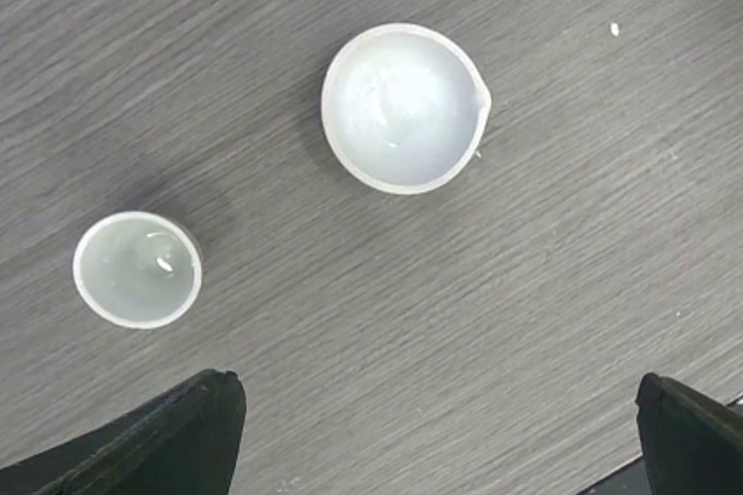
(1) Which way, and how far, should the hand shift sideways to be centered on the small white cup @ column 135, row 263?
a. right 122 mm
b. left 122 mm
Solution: b
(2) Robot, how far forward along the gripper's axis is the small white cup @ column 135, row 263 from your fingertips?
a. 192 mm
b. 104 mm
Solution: b
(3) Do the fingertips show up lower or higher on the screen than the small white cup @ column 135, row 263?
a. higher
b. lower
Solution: b
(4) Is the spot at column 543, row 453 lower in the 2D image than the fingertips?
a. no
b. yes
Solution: b
